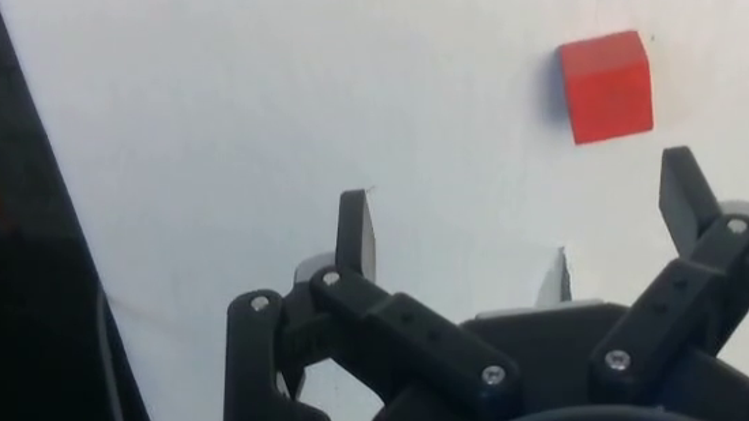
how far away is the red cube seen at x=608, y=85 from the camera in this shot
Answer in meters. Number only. 0.508
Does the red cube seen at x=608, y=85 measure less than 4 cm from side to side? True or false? false
